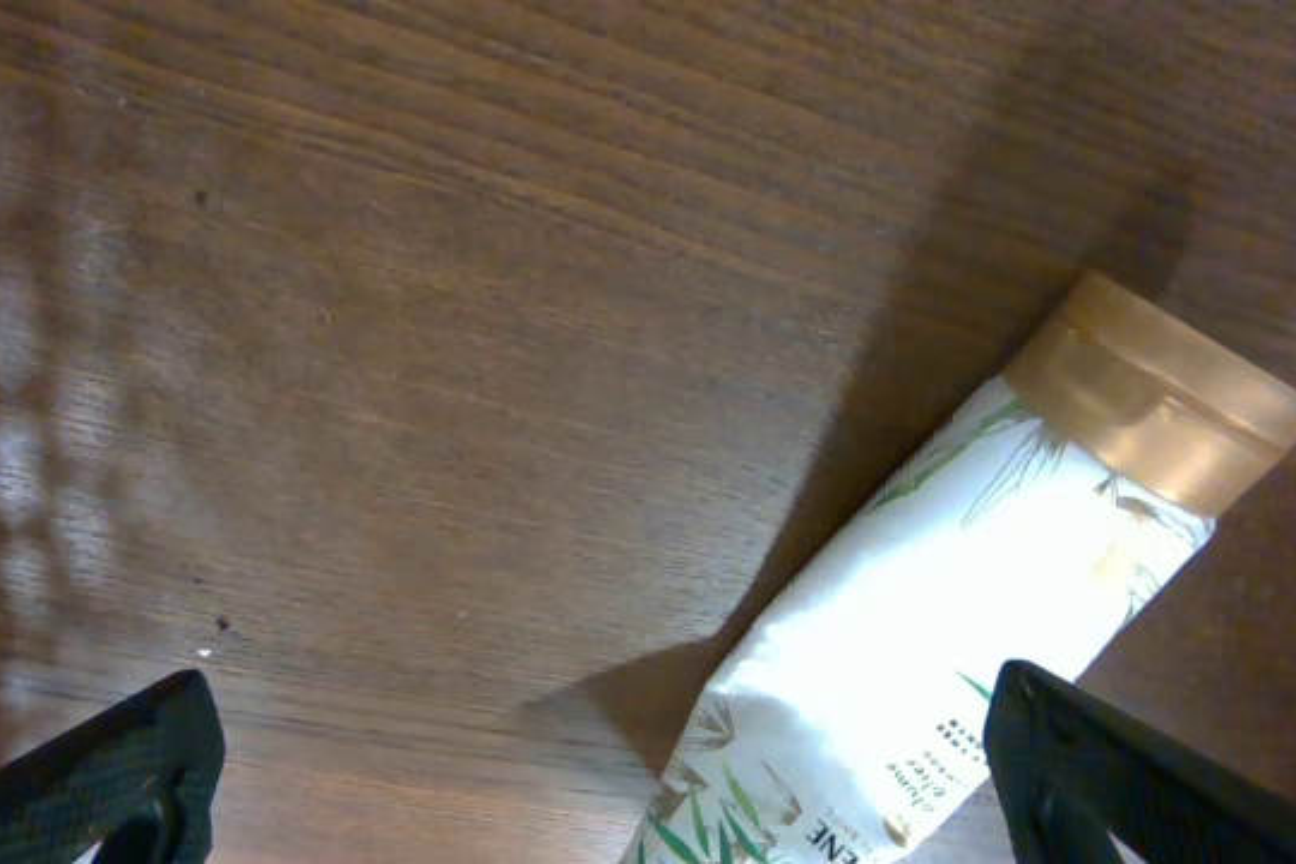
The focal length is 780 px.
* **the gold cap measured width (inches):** 1.1
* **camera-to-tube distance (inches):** 5.9
